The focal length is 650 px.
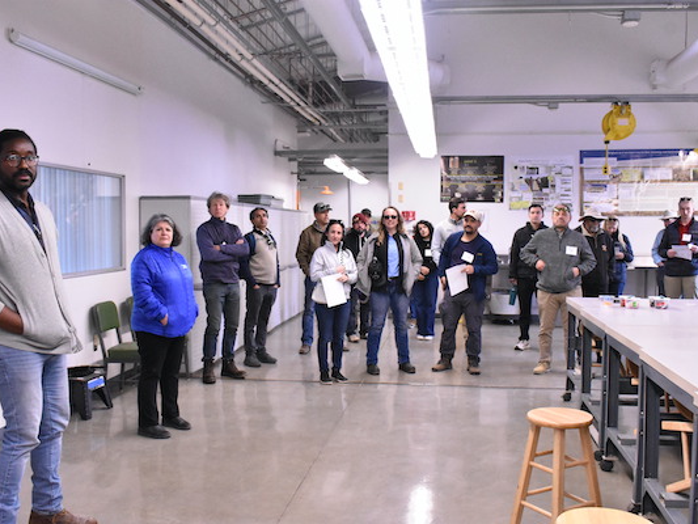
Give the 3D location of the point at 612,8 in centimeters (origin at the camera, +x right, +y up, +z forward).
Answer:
(234, 226, 577)

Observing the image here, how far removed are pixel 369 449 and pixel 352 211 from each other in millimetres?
12894

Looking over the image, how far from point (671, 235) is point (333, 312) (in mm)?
4613

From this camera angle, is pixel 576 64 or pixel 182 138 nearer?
pixel 182 138

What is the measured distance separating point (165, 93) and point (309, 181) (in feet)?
33.6

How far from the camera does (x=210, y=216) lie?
6.08m

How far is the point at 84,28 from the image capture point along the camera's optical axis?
500cm

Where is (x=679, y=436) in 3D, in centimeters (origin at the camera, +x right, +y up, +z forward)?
(187, -99, 368)

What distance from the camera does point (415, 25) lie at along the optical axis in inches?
142

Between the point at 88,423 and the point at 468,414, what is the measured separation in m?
2.67

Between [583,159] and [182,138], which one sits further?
[583,159]

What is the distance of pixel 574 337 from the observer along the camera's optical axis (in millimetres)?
4953

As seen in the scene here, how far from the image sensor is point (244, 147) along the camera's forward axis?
31.3 feet

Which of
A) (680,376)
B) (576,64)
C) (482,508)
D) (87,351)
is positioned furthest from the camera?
(576,64)

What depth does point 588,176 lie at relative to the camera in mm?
9194

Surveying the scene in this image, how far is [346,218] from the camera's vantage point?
16.7 metres

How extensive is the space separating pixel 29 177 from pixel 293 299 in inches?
271

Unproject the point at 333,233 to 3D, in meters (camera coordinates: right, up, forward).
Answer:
(-0.13, 0.24, 5.52)

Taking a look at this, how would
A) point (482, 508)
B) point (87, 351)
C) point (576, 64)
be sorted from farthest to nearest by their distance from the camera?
point (576, 64) > point (87, 351) > point (482, 508)

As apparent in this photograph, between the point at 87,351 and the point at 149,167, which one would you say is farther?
the point at 149,167

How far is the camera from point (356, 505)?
3.18 meters

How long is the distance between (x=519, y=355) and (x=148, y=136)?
4351mm

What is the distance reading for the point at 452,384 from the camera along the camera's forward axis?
5.53 meters
